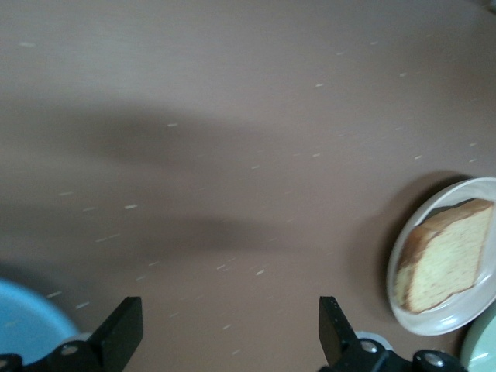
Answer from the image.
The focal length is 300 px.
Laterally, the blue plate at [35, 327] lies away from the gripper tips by 5.9 in left.
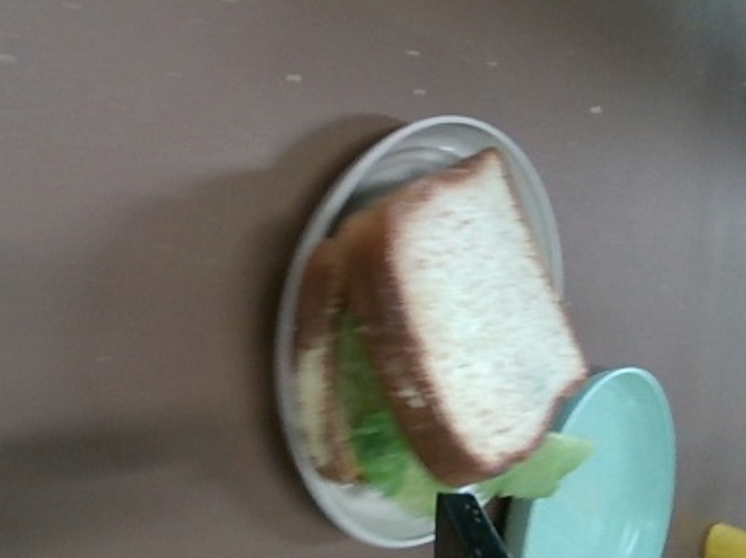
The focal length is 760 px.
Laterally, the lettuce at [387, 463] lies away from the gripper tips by 2.3 in right.
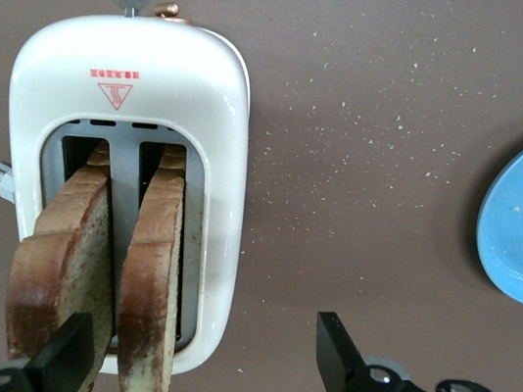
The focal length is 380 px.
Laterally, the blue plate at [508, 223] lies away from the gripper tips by 11.3 in right.
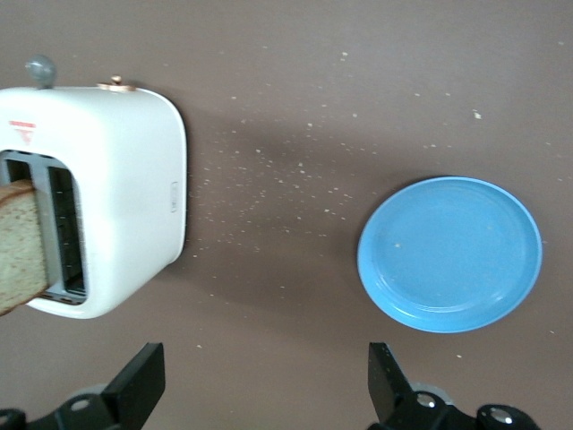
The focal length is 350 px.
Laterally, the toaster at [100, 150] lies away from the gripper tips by 5.8 in left.
